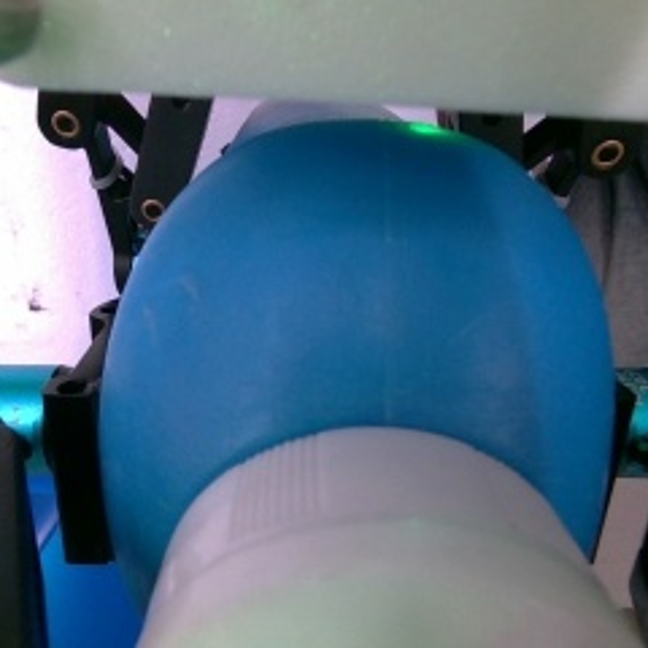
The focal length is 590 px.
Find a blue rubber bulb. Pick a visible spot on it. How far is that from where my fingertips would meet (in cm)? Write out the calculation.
Where the fingertips would meet: at (309, 363), depth ≈ 11.4 cm
Blue rubber bulb: at (365, 290), depth ≈ 7.4 cm
Ahead = object depth - fingertip depth = 7.4 - 11.4 = -4.0 cm
Right of the fingertips ≈ 0.4 cm
Down from the fingertips ≈ -1.2 cm
Straight-line distance = sqrt(ahead^2 + right^2 + down^2) = sqrt((-4.0)^2 + 0.4^2 + (-1.2)^2) = 4.2 cm
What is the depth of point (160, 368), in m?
0.080
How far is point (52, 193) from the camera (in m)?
0.283
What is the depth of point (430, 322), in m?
0.074
